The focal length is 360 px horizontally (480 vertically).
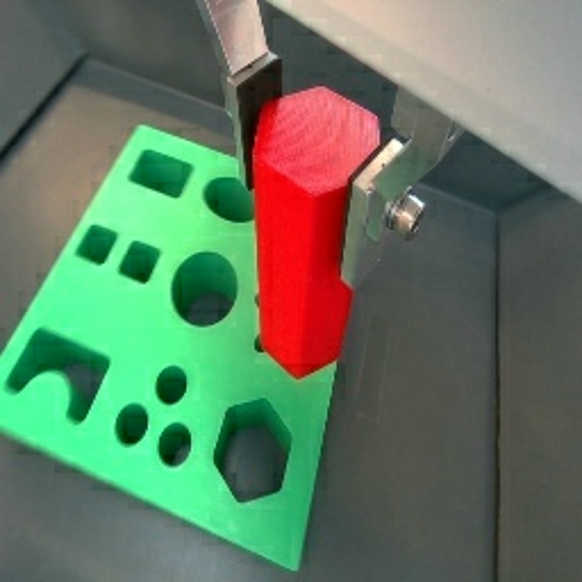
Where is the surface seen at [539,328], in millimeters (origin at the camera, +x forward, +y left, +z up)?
(311, -226, -25)

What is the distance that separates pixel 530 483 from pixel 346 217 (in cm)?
25.3

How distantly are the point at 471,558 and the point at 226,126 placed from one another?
404mm

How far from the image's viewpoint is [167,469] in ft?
0.75

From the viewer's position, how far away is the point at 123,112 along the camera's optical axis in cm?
42.6

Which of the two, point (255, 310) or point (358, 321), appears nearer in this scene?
point (255, 310)

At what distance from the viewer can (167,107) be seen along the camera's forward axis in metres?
0.43

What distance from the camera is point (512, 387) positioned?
30.9 centimetres

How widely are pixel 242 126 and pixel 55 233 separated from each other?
0.30 m

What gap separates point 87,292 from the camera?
0.27m

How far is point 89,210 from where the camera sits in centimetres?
30.3

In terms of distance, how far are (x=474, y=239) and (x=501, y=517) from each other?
0.21 m

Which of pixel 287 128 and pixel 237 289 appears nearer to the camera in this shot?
pixel 287 128

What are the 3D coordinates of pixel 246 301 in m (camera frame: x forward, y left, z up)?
(0.281, 0.030, -0.006)

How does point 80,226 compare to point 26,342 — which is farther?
point 80,226

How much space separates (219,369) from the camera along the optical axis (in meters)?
0.26

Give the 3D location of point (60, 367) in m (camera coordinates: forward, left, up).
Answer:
(0.288, 0.183, -0.047)

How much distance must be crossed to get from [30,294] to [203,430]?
0.678 feet

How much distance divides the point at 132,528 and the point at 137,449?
5.9 centimetres

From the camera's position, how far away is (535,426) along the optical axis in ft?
0.92

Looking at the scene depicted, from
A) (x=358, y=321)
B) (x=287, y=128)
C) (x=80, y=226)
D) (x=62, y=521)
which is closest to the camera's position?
(x=287, y=128)

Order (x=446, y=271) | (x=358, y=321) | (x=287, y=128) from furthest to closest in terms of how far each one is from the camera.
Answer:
(x=446, y=271), (x=358, y=321), (x=287, y=128)

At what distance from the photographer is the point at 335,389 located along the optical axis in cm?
31.0
